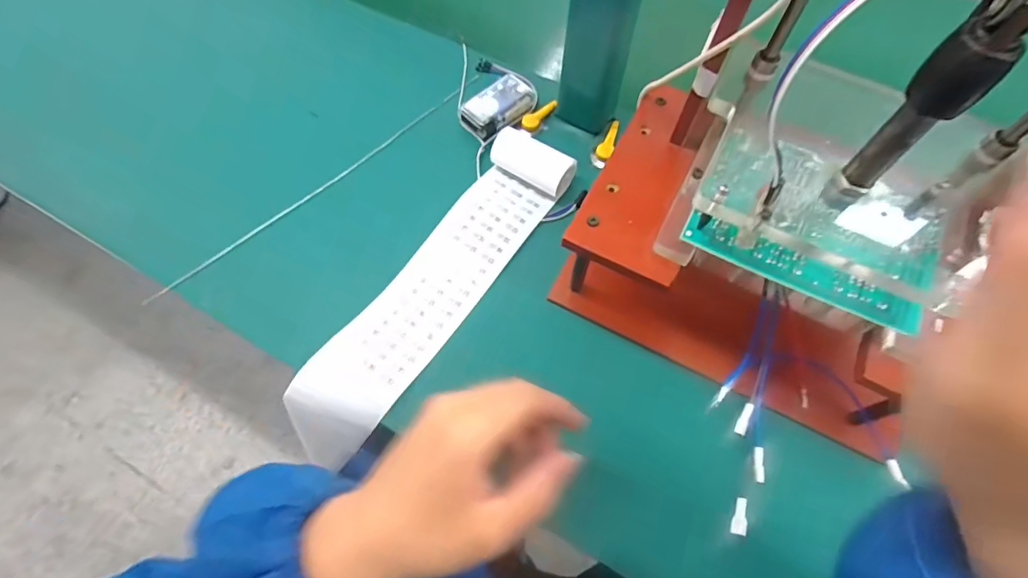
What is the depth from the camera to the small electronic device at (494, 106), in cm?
47.2
